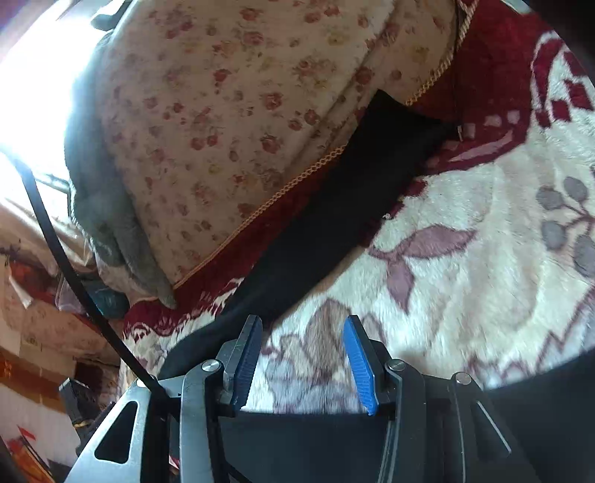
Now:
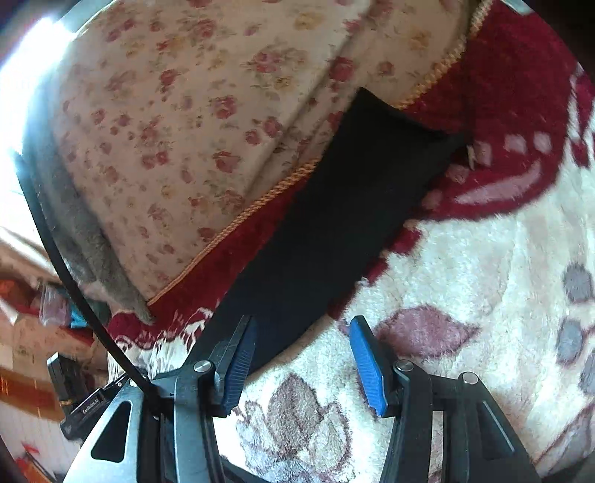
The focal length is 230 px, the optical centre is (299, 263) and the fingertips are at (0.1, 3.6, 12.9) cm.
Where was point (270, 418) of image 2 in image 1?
[307, 340]
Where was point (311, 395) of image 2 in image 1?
[347, 313]
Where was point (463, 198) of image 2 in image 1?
[454, 158]
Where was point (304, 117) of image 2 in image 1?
[336, 110]
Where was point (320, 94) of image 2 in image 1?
[348, 93]
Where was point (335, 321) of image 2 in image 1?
[366, 249]
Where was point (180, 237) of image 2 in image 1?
[219, 213]
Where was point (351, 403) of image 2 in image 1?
[384, 307]
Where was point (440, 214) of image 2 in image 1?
[438, 170]
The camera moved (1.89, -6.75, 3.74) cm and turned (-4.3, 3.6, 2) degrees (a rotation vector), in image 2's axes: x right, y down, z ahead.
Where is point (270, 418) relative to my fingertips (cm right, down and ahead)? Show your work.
Match in image 1: (307, 340)
Lens distortion: too large to triangulate
Estimated depth ~ 14.5 cm
Right of the camera ~ -2.2 cm
Down from the camera ~ 11.8 cm
From the fingertips = (right, down, depth) - fingertips = (-2.2, 11.8, 14.5) - (0.1, 3.6, 12.9) = (-2.3, 8.2, 1.6) cm
Between the fingers? no
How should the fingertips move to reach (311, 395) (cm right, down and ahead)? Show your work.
Match in image 1: (347, 313)
Lens distortion: too large to triangulate
Estimated depth ~ 13.9 cm
Right of the camera ~ 0.8 cm
Down from the camera ~ 9.1 cm
From the fingertips = (right, down, depth) - fingertips = (0.8, 9.1, 13.9) - (0.1, 3.6, 12.9) = (0.7, 5.5, 1.0) cm
Between the fingers? no
